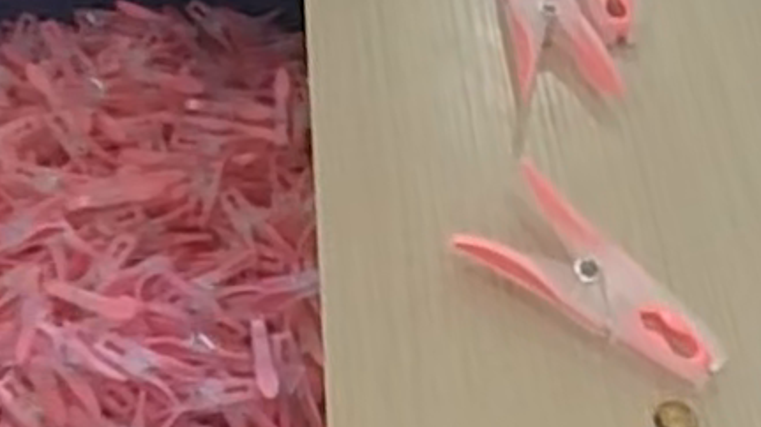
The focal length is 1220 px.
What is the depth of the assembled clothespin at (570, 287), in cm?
35.1
